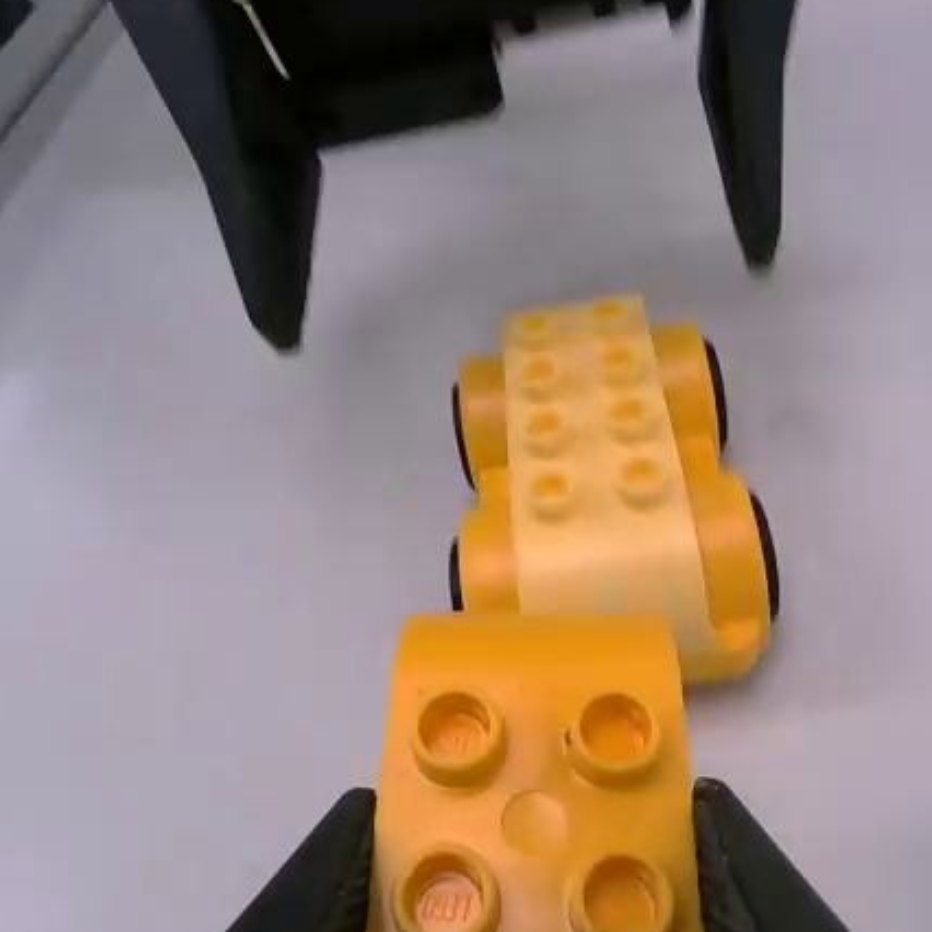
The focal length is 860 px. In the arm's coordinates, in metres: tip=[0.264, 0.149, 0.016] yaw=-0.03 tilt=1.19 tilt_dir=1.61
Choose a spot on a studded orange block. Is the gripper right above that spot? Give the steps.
Studded orange block: pixel (537, 821)
Spot straight below the gripper: (531, 834)
Offset right in the image ≈ 0.003 m
Offset up in the image ≈ -0.004 m
Image right, in the arm's axes = (cos(yaw), sin(yaw)) = (cos(-0.03), sin(-0.03)) = (1.000, -0.030)
Image up, in the arm's axes = (-sin(yaw), cos(yaw)) = (0.030, 1.000)
Move = offset right · image right + offset up · image up = 0.003 · (1.000, -0.030) + (-0.004) · (0.030, 1.000) = (0.003, -0.004) m
Target = tip + move = (0.264, 0.149) + (0.003, -0.004) = (0.267, 0.145) m
Distance to move = √(0.003² + (-0.004)²) = 0.005 m
Lined up (within 0.02 m)? 0.005 < 0.02, so yes
